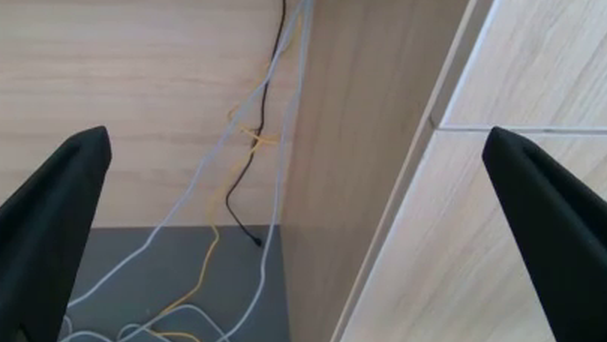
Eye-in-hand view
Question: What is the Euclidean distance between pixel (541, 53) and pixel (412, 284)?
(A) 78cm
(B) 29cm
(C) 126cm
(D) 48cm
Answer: B

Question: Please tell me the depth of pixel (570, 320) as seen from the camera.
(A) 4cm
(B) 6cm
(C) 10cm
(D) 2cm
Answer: C

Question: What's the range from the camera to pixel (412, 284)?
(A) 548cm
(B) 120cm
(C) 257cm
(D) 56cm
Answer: D

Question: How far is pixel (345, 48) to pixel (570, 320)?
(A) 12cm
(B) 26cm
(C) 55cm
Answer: C

